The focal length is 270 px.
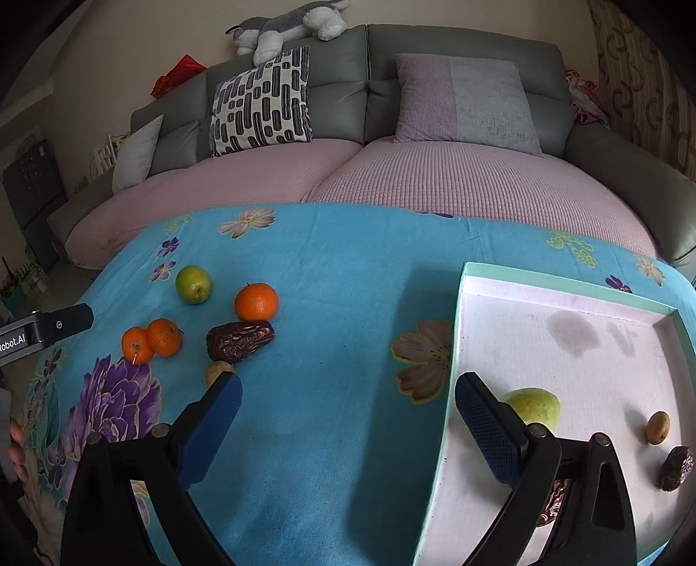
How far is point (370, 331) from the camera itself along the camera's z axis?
19.9cm

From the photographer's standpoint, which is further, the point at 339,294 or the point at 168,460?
the point at 339,294

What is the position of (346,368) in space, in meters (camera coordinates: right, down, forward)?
(0.000, 0.047, 0.178)

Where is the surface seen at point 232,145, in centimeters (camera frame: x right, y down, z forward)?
(-37.3, -50.2, 70.8)

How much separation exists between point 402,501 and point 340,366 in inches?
3.88

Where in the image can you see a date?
(676, 467)

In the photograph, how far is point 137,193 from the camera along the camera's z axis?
2.465 ft

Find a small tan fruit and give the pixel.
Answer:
[215,371]

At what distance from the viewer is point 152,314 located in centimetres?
24.0

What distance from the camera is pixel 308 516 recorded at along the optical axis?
10.8 cm

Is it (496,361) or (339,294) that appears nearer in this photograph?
(496,361)

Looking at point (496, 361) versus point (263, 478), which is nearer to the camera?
point (263, 478)

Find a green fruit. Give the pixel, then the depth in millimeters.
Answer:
[535,406], 101 millimeters

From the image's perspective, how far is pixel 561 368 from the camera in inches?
5.63

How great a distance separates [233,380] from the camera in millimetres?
101

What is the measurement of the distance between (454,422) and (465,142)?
25.82 inches

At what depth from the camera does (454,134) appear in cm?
53.0

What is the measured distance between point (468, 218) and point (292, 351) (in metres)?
0.256

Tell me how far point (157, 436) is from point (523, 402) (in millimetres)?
155

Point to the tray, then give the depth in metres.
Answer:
(563, 283), 0.169 metres

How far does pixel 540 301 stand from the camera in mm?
184
